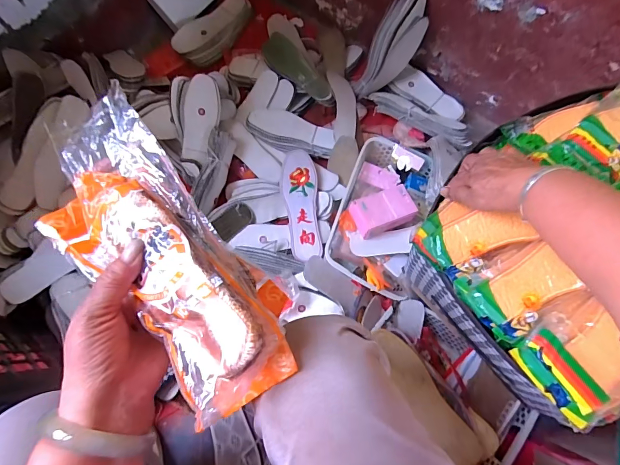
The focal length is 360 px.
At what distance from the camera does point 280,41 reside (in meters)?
0.89

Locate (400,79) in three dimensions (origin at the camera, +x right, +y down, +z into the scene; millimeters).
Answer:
(222, -375, 889)

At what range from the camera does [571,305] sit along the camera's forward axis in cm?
41.6

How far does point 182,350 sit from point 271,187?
0.58 m

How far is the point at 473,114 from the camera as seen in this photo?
90.6 cm

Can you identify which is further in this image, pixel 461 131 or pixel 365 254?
pixel 461 131

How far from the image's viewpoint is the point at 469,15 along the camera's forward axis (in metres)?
0.73

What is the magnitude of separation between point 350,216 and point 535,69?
0.48 meters

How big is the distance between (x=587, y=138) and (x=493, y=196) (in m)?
0.17

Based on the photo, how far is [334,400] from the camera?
0.876ft

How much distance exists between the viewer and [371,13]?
2.843 ft

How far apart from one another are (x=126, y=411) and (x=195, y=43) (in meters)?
0.92

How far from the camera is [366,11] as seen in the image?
87.0 centimetres

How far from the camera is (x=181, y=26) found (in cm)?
95.3

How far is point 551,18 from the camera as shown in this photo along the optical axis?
2.105ft

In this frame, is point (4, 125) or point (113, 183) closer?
point (113, 183)

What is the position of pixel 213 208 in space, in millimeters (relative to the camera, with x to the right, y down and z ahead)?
(-209, -51, 788)

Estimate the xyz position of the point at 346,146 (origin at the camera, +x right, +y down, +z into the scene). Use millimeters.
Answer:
(80, -191, 799)

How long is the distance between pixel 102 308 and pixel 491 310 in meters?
0.38

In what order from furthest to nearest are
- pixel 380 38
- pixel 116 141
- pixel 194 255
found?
pixel 380 38 → pixel 116 141 → pixel 194 255

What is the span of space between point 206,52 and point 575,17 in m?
0.79

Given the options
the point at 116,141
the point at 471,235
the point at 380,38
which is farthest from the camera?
the point at 380,38

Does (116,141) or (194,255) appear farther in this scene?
(116,141)
